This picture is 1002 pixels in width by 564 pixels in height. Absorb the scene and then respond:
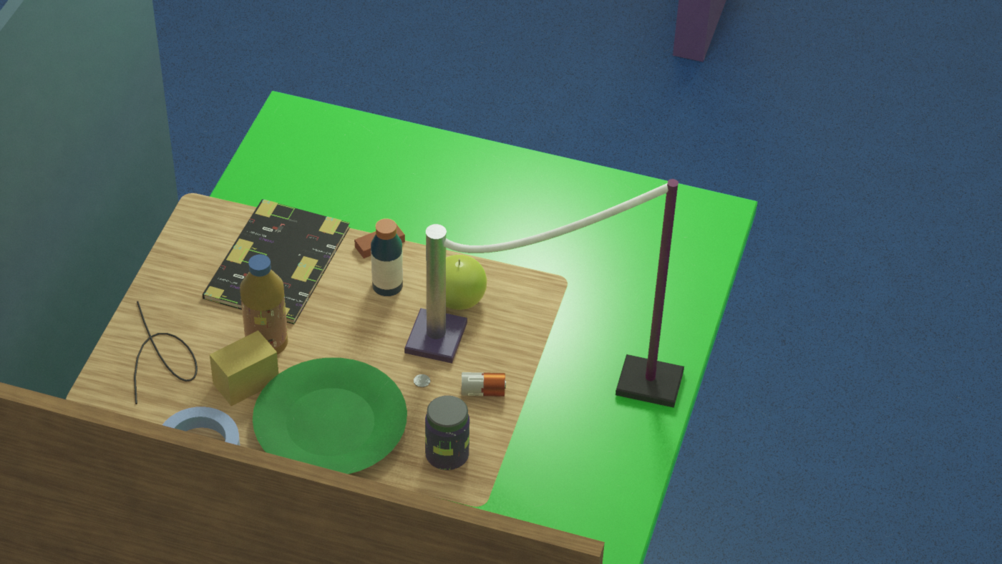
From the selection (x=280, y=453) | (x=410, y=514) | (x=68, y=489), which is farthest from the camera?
(x=280, y=453)

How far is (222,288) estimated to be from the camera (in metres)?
2.973

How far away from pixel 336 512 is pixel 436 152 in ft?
3.660

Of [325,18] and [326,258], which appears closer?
[326,258]

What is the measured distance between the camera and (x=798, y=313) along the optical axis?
13.895 feet

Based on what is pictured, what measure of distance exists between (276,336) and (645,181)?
2.162 feet

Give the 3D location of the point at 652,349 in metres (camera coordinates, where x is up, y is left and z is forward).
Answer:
(-0.094, -0.210, 2.815)

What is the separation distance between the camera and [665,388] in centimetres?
285.4

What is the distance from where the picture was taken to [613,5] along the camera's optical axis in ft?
16.146

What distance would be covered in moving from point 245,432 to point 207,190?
172.0cm

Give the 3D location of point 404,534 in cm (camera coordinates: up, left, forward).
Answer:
(-27.0, 10.3, 217.4)

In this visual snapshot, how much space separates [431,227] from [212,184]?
1778 millimetres

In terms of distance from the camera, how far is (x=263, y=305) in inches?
111.01

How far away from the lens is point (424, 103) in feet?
15.291

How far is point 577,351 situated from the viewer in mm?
2919

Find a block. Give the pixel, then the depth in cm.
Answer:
(243, 367), 280.0 cm

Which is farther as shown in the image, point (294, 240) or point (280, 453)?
point (294, 240)

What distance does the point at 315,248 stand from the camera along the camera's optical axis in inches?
119.46
